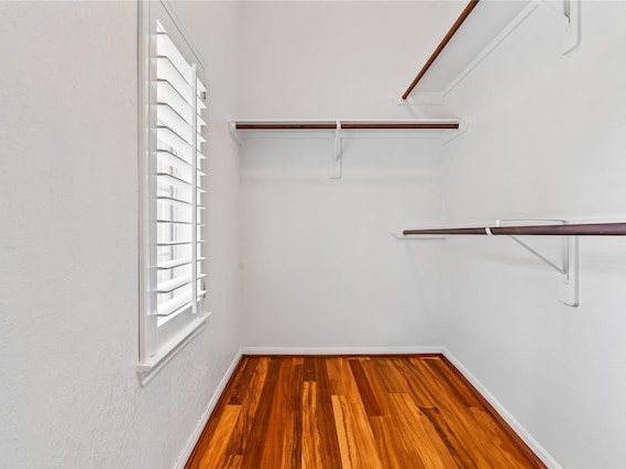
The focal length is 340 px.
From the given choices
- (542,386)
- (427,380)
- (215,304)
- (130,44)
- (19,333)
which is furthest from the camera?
(427,380)

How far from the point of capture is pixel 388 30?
244 centimetres

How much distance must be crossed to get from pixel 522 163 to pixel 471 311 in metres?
0.96

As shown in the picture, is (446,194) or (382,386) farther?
(446,194)

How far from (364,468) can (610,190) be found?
4.32 feet

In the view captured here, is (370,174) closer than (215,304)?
No

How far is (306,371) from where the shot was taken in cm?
218

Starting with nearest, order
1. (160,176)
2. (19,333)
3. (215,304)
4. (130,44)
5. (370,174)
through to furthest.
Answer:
(19,333), (130,44), (160,176), (215,304), (370,174)

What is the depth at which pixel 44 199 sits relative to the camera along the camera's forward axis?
0.59 metres

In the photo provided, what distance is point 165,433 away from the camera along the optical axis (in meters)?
1.13

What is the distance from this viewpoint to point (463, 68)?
209cm

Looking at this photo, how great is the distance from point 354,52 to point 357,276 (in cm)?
162

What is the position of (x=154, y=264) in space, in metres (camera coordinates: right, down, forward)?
(-0.48, 0.09, 1.01)

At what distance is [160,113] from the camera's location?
42.9 inches

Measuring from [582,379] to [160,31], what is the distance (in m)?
1.84

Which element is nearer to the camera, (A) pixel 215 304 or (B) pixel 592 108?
(B) pixel 592 108

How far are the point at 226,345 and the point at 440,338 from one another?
5.07ft

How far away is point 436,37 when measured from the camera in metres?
2.46

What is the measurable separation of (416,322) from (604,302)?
1.45 m

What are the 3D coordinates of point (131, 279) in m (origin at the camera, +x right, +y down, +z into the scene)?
(-0.49, 0.12, 0.90)

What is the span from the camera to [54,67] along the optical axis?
24.3 inches

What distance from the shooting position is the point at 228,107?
210 centimetres

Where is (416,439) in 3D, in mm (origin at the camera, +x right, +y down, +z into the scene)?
(460, 917, 1526)
